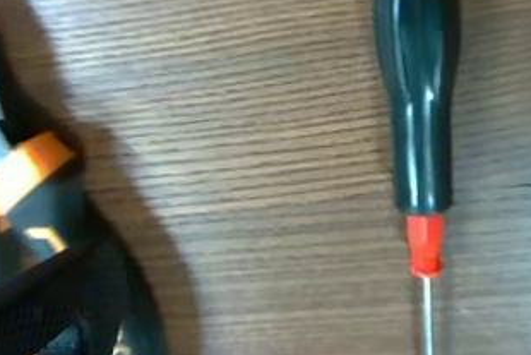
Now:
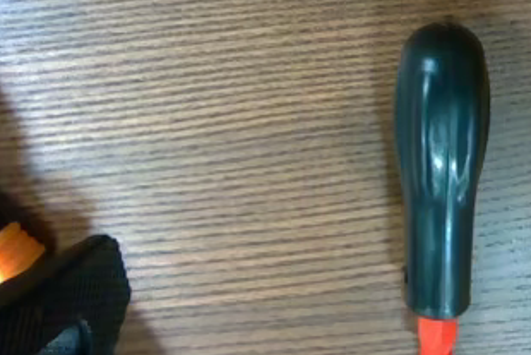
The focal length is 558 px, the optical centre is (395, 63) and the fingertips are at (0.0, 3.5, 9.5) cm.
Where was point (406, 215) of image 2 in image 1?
[390, 125]
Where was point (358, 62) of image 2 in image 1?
out of view
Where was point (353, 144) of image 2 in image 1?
[342, 58]
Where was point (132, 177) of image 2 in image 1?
[148, 91]
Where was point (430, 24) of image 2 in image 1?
out of view
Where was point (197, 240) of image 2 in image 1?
[207, 150]
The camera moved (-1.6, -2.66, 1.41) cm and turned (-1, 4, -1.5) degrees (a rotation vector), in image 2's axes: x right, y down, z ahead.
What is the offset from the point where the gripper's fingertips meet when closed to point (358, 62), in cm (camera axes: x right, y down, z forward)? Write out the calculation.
Same point in image 1: out of view, so can't triangulate
Depth by eye ≈ 14.3 cm
Right of the camera = (x - centre x) × depth / focal length = (358 - 395) × 14.3 / 558 = -0.9 cm
Down from the camera = (y - centre y) × depth / focal length = (62 - 63) × 14.3 / 558 = 0.0 cm
From the fingertips = (right, down, depth) - fingertips = (-0.9, 0.0, 14.3) - (0.0, 3.5, 9.5) = (-0.9, -3.5, 4.8) cm
Would the fingertips close on that exact spot? no
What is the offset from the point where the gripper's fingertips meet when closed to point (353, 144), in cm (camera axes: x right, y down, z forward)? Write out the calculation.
Same point in image 1: (342, 58)
Lens distortion: small
With the camera's turn undone = (342, 58) rotated by (1, -4, 1.5) degrees = (303, 46)
Shift in y = 46 - 144 = -98 px
Pixels from centre = 46 - 63 = -17 px
Depth = (focal length × move down - pixels from centre × move ahead) / shift = (558 × (-2.66) - (-17) × 1.41) / (-98) = (-1484.28 - (-23.97)) / (-98) = -1460.31 / (-98) = 14.9 cm
Right of the camera = (x - centre x) × depth / focal length = (353 - 395) × 14.9 / 558 = -1.1 cm
Down from the camera = (y - centre y) × depth / focal length = (144 - 63) × 14.9 / 558 = 2.2 cm
From the fingertips = (right, down, depth) - fingertips = (-1.1, 2.2, 14.9) - (0.0, 3.5, 9.5) = (-1.1, -1.3, 5.4) cm
Would the fingertips close on that exact spot? no
